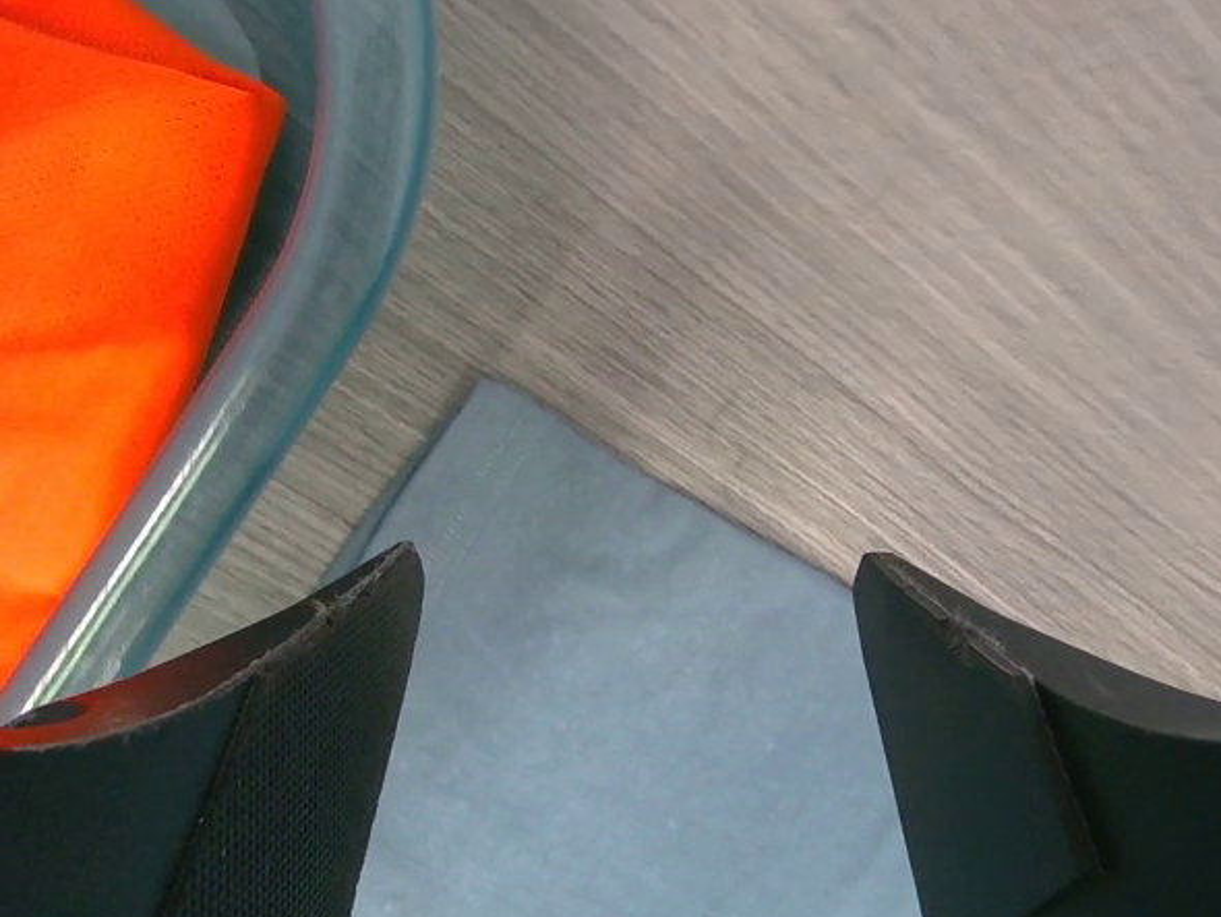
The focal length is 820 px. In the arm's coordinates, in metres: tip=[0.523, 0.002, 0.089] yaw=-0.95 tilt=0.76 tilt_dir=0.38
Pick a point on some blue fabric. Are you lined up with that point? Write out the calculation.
Blue fabric: pixel (642, 771)
Where the gripper would land, going straight down: (588, 498)
Error right in the picture ≈ 0.016 m
Error up in the picture ≈ -0.081 m
Picture right, in the arm's axes = (cos(yaw), sin(yaw)) = (cos(-0.95), sin(-0.95)) = (0.582, -0.813)
Picture up, in the arm's axes = (-sin(yaw), cos(yaw)) = (0.813, 0.582)
Move = error right × picture right + error up × picture up = 0.016 × (0.582, -0.813) + (-0.081) × (0.813, 0.582) = (-0.057, -0.060) m
Target = tip + move = (0.523, 0.002) + (-0.057, -0.060) = (0.466, -0.058) m
Length of the move = √((-0.057)² + (-0.060)²) = 0.083 m
Lined up (within 0.02 m)? 0.083 ≥ 0.02, so no
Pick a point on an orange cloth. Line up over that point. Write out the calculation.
Orange cloth: pixel (135, 141)
Where the gripper would land, going straight down: (588, 498)
Error right in the picture ≈ -0.086 m
Error up in the picture ≈ 0.075 m
Picture right, in the arm's axes = (cos(yaw), sin(yaw)) = (cos(-0.95), sin(-0.95)) = (0.582, -0.813)
Picture up, in the arm's axes = (-sin(yaw), cos(yaw)) = (0.813, 0.582)
Move = error right × picture right + error up × picture up = -0.086 × (0.582, -0.813) + 0.075 × (0.813, 0.582) = (0.011, 0.114) m
Target = tip + move = (0.523, 0.002) + (0.011, 0.114) = (0.534, 0.116) m
Length of the move = √(0.011² + 0.114²) = 0.115 m
Already lined up (within 0.02 m)? 0.115 ≥ 0.02, so no
